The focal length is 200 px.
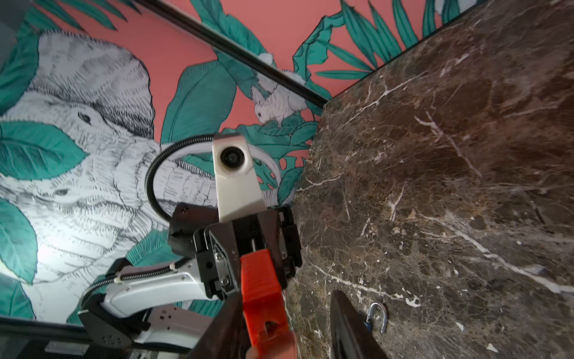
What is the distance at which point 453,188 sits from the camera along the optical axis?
280 mm

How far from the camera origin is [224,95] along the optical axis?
0.752 metres

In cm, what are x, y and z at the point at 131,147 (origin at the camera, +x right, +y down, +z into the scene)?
(-51.0, -12.1, 66.6)

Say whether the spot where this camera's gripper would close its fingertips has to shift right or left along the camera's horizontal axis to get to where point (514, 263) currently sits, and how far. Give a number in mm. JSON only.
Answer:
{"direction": "right", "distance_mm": 235}

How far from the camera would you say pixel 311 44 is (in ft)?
1.983

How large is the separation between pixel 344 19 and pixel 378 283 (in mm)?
555

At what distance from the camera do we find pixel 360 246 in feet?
1.321

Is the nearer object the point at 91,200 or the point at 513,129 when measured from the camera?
the point at 513,129

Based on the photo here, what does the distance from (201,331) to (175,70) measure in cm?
74.7

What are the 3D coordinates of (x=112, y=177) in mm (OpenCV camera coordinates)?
(-560, -28, 654)

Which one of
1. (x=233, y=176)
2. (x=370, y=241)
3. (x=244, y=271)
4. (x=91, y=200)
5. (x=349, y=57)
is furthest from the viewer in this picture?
(x=91, y=200)

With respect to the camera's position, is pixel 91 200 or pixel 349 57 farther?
pixel 91 200

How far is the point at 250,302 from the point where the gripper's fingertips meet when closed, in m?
0.016

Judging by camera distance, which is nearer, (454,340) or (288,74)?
(454,340)

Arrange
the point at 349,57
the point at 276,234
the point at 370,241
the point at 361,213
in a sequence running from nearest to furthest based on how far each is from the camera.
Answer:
1. the point at 276,234
2. the point at 370,241
3. the point at 361,213
4. the point at 349,57

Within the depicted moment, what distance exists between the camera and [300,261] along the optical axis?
8.65 inches

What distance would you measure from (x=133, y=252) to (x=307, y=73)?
84.7cm

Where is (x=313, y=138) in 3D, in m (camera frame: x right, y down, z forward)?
(0.117, -0.181, 0.813)

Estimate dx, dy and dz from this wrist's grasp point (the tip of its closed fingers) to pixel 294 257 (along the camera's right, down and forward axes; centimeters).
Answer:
(1.1, 2.1, 12.2)

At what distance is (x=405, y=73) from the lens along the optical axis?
441 millimetres

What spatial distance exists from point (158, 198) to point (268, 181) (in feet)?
1.306

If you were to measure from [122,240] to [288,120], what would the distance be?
2.372 feet

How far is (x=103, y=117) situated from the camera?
25.11 inches

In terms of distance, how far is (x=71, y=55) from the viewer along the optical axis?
0.608m

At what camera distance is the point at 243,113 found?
0.778m

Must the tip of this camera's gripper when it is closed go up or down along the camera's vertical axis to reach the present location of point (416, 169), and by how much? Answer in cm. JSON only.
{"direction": "up", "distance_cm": 7.6}

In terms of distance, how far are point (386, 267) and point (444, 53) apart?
372 mm
